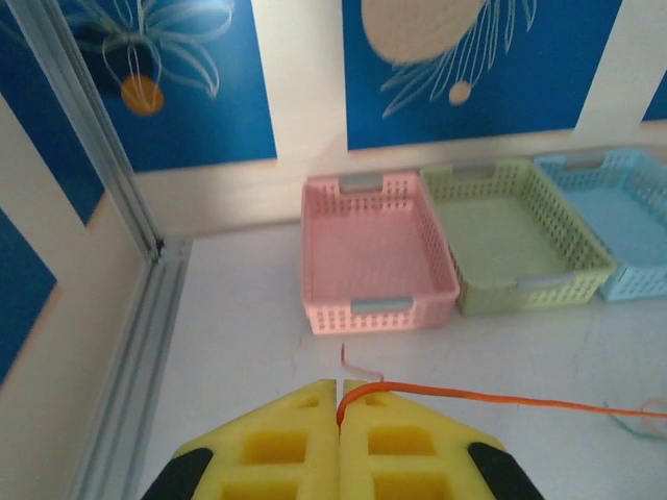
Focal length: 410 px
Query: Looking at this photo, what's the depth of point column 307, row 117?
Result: 26.5 in
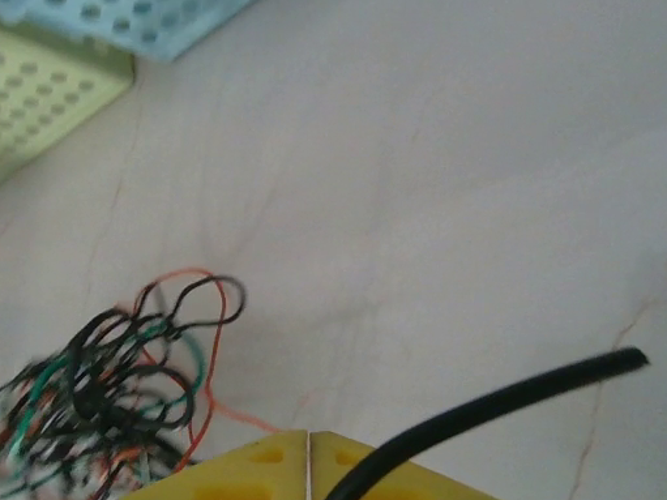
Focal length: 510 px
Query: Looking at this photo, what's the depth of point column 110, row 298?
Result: 11.3 in
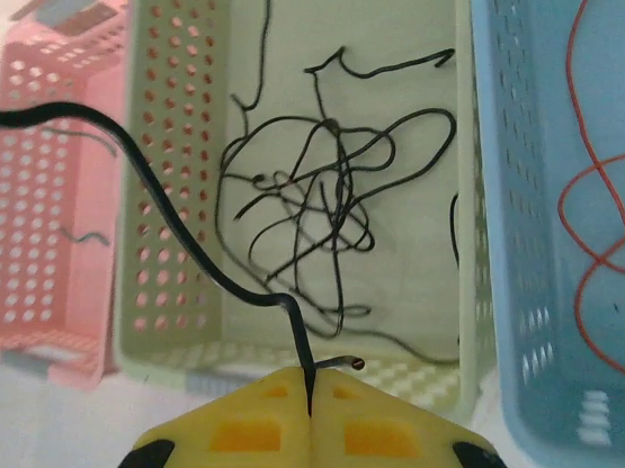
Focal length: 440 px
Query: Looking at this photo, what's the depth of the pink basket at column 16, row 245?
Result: 16.1 in
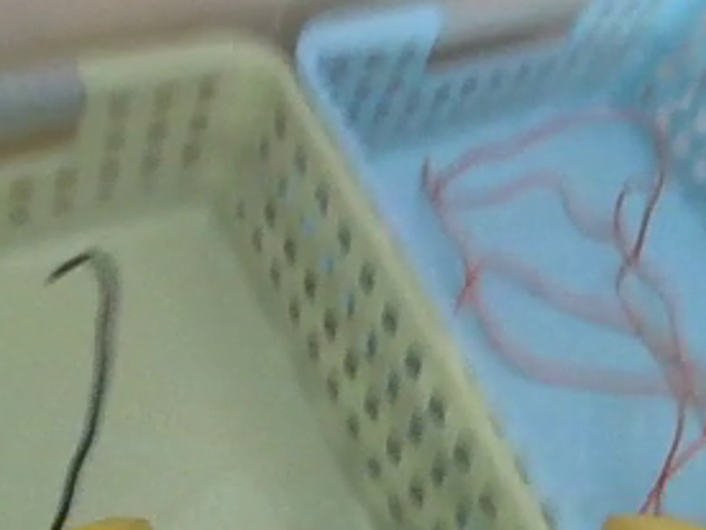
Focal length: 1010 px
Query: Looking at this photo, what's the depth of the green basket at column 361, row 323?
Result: 12.4 in
